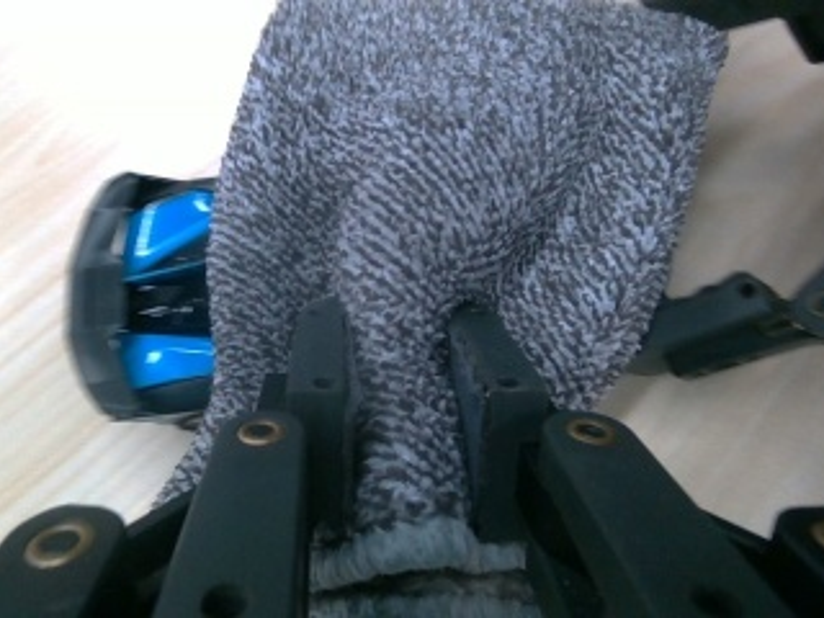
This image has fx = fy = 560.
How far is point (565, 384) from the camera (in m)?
0.096
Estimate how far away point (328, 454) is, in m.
0.076
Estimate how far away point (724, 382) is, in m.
0.138
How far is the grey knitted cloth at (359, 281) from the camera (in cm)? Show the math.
Real size ≈ 8.0 cm
Endpoints: (211, 245), (636, 349)
Size in pixels = √((636 − 211)² + (349 − 245)²) = 438 px
Depth = focal length × real size / size in pixels = 560 × 8.0 / 438 = 10.2 cm
